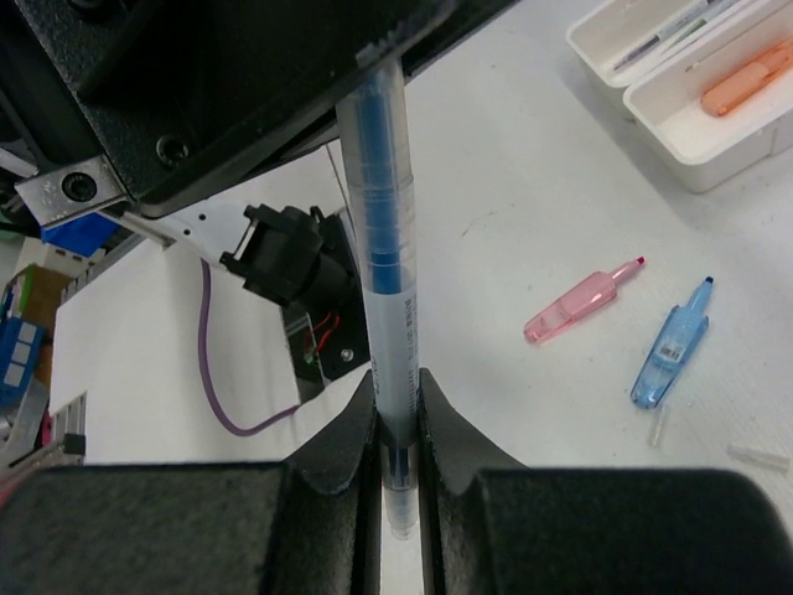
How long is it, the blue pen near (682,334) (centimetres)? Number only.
11.3
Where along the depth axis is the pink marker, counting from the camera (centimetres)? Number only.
40.6
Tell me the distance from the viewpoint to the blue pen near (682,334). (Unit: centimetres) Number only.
36.2
